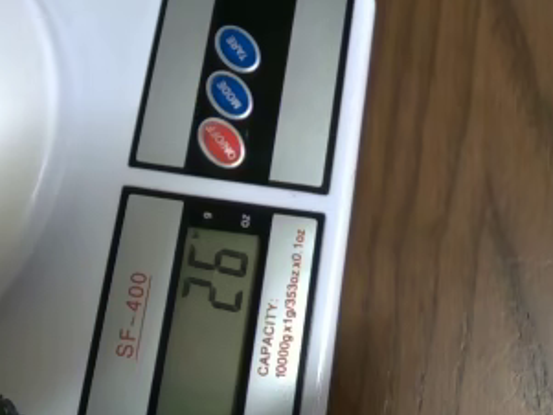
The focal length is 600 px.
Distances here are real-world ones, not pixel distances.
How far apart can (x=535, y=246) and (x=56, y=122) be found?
0.457 ft

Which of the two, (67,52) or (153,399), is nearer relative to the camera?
(153,399)

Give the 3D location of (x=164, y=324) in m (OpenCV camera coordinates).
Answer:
(-0.029, 0.031, 0.158)

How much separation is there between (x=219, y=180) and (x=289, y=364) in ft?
0.175

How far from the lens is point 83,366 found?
0.156 metres

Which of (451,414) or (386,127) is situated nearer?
(451,414)

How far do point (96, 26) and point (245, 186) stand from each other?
6.5cm

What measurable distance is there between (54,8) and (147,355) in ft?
0.346

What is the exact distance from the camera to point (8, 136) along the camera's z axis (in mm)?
162

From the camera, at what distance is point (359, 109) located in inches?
6.80

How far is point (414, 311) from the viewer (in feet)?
0.555

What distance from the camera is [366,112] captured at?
0.611 ft

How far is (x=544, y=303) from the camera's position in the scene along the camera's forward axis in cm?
16.5

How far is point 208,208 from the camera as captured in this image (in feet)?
0.542

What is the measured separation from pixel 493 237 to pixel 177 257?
91 mm

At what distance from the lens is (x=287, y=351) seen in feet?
0.511

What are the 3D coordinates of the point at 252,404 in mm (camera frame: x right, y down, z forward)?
(-6, 51, 153)

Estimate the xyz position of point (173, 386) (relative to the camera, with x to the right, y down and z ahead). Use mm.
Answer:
(-26, 46, 154)

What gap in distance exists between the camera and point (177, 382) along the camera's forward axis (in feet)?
0.506

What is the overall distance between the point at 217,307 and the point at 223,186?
0.033 meters
